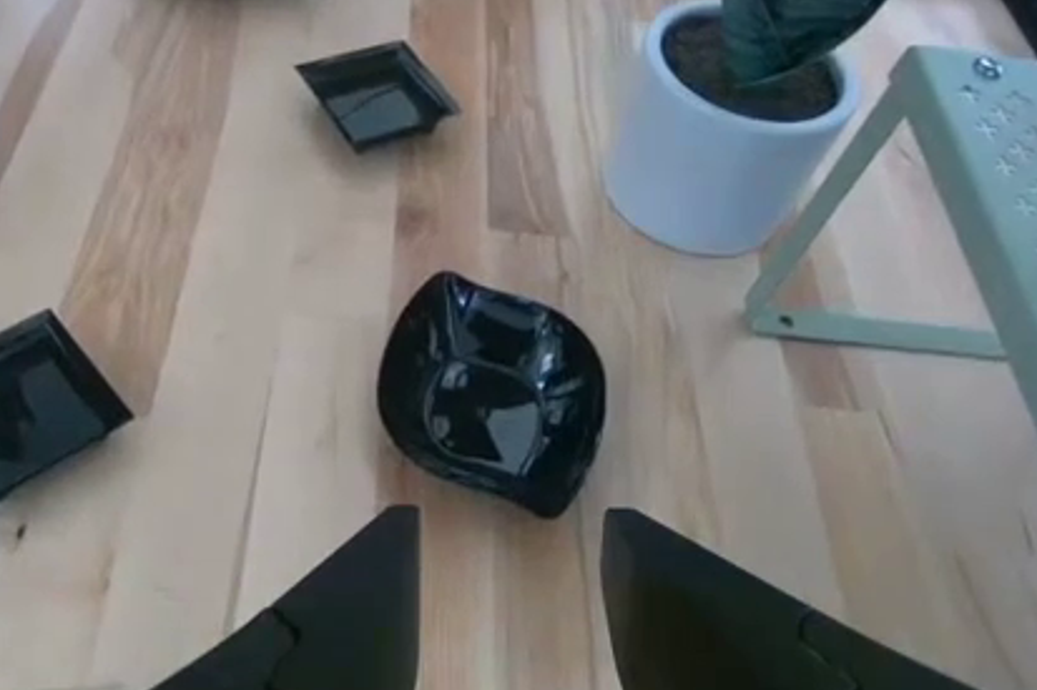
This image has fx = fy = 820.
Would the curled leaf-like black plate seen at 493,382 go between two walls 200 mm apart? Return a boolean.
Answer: true
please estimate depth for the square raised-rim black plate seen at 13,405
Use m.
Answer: 0.30
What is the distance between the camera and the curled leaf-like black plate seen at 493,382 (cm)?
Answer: 31
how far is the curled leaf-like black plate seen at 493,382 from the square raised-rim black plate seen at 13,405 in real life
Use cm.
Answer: 18
